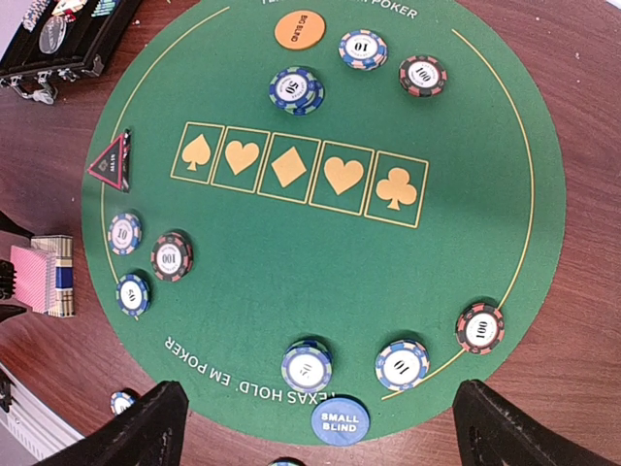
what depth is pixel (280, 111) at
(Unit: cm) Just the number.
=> 27.6
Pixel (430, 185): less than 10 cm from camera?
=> no
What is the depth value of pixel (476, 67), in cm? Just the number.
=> 25.3
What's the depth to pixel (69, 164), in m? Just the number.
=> 0.316
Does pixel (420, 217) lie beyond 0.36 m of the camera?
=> no
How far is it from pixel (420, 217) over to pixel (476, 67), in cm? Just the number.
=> 15.5
